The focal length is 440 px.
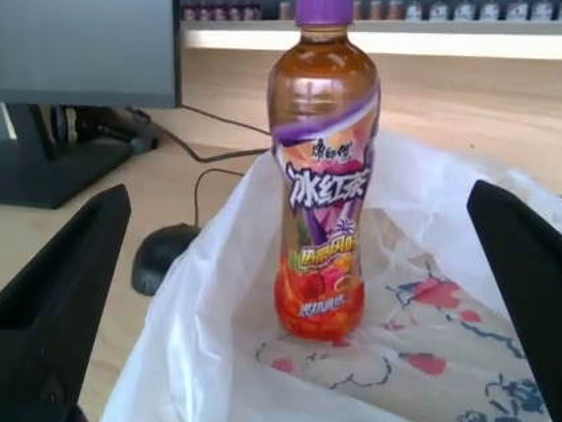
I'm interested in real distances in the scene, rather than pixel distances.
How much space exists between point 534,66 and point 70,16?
50.6 centimetres

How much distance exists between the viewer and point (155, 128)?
69.7cm

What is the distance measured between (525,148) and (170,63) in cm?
40.8

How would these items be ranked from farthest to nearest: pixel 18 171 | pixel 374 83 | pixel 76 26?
1. pixel 18 171
2. pixel 76 26
3. pixel 374 83

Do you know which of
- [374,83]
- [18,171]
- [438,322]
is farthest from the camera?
[18,171]

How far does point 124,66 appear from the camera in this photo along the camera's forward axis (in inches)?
19.10

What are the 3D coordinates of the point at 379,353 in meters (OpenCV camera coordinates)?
(0.067, 0.098, 0.301)

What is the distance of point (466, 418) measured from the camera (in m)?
0.255

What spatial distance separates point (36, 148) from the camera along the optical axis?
59.5 cm

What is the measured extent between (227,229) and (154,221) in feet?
0.699

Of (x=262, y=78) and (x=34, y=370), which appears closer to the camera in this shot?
(x=34, y=370)

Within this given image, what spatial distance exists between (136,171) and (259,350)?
377 millimetres

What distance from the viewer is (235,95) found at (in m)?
0.628

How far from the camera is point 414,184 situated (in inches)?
15.57

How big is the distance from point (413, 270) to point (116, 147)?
46.7 cm

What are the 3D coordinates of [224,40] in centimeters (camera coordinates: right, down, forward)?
(-6.3, -18.8, 48.8)

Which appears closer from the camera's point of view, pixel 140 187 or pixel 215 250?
pixel 215 250

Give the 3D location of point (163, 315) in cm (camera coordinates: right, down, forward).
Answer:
(-6.9, 6.2, 25.6)

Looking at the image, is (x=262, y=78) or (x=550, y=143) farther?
(x=262, y=78)

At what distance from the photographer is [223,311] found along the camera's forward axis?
274mm

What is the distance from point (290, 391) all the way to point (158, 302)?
0.098 metres

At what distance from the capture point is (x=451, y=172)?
0.389m

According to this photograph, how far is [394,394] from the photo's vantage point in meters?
0.271
